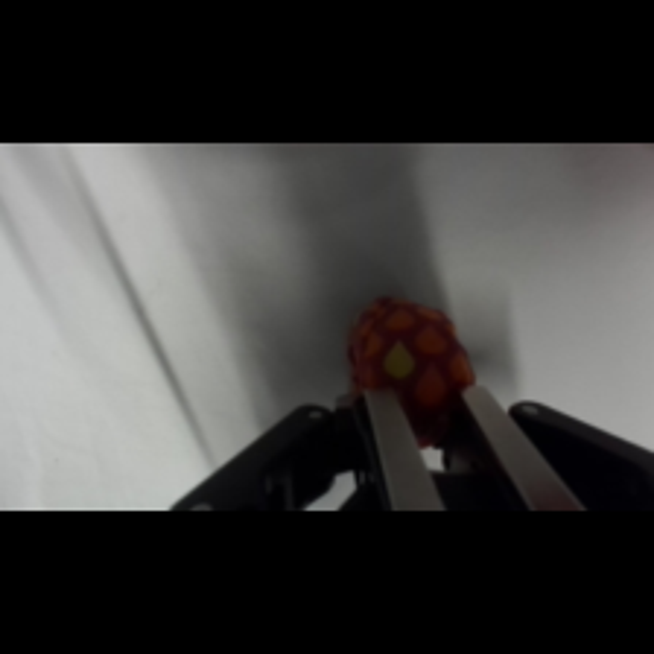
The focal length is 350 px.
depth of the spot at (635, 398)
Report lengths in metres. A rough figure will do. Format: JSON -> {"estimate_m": 0.17}
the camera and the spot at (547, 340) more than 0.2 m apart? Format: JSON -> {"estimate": false}
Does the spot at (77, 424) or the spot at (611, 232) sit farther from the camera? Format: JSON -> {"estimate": "spot at (77, 424)"}
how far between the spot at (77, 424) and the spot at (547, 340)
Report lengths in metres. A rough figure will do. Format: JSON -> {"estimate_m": 0.24}
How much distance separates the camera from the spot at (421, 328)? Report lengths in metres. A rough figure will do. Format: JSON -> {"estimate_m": 0.12}
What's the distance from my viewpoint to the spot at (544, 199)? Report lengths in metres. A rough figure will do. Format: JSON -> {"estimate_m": 0.15}
